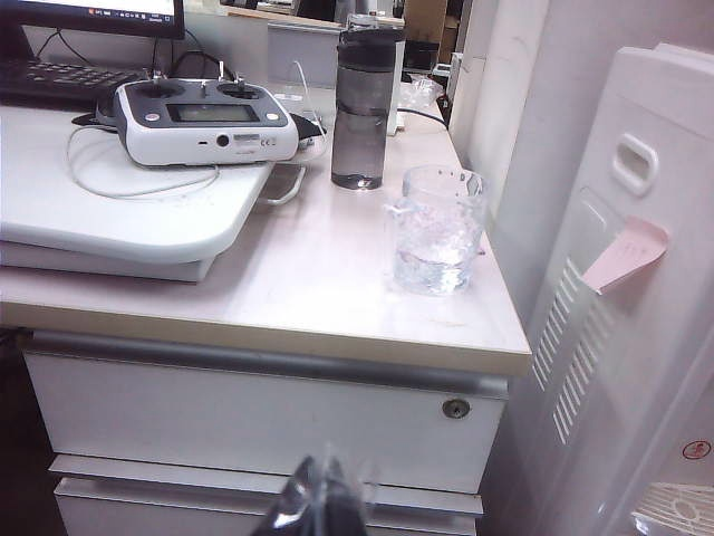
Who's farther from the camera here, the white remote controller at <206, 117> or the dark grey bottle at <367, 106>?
The dark grey bottle.
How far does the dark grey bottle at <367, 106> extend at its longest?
About 19.2 cm.
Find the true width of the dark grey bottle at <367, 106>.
About 6.8 cm.
